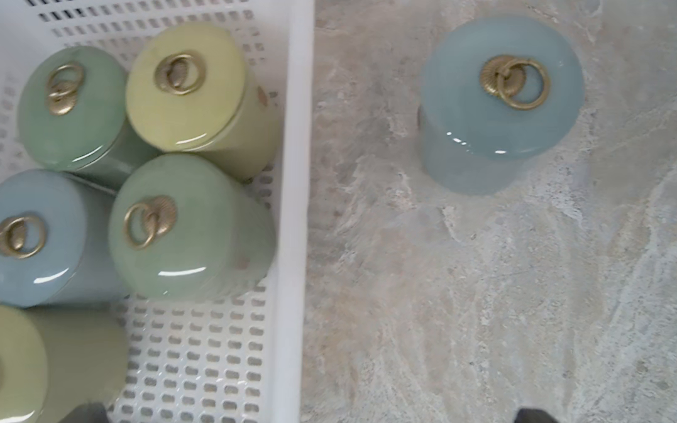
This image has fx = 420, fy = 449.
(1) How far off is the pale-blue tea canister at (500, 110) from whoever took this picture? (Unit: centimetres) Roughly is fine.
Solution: about 22 centimeters
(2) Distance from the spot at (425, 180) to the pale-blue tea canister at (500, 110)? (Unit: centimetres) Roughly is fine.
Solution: about 10 centimeters
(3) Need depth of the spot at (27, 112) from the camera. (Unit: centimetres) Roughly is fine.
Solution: about 26 centimeters
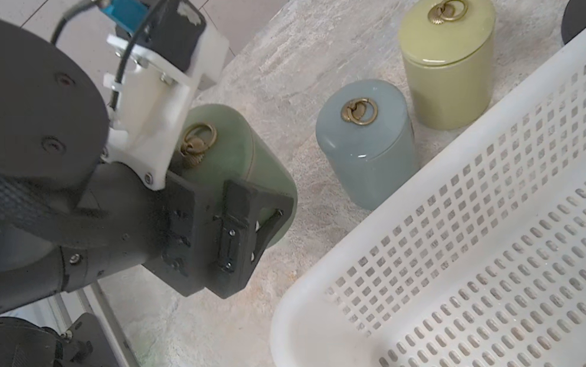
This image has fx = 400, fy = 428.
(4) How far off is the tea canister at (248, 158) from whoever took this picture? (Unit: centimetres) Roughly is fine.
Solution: about 25 centimeters
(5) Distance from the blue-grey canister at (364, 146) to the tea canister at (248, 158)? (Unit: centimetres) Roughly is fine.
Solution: about 11 centimeters
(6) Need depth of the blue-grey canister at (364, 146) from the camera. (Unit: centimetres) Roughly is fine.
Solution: about 32 centimeters
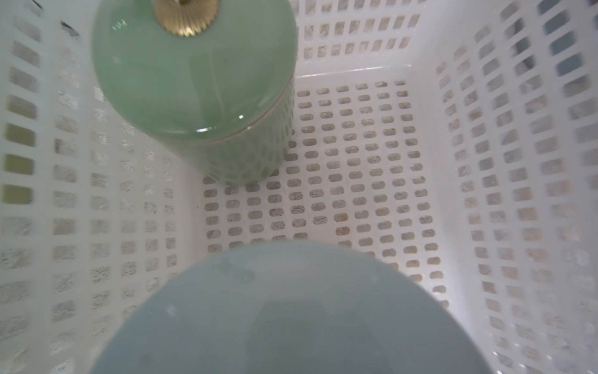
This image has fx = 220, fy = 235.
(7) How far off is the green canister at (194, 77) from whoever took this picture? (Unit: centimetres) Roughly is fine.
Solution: about 7 centimeters
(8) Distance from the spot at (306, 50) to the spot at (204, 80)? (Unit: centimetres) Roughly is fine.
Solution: about 11 centimeters
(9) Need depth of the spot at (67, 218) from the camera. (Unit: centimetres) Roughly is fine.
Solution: about 8 centimeters
